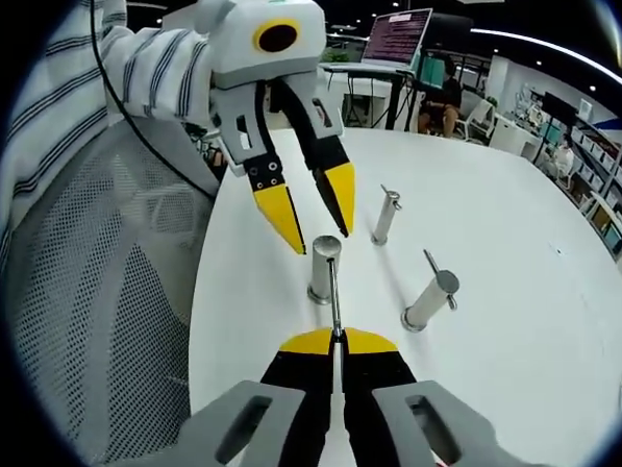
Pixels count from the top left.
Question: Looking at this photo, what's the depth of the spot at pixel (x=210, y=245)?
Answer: Roughly 231 mm from the viewpoint.

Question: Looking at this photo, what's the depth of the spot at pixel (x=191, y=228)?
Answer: Roughly 251 mm from the viewpoint.

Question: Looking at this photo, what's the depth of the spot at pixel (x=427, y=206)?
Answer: Roughly 286 mm from the viewpoint.

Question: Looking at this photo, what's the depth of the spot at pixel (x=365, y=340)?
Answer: Roughly 94 mm from the viewpoint.

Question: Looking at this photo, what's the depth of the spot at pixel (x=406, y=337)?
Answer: Roughly 159 mm from the viewpoint.

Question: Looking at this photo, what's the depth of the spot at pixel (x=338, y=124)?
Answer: Roughly 141 mm from the viewpoint.

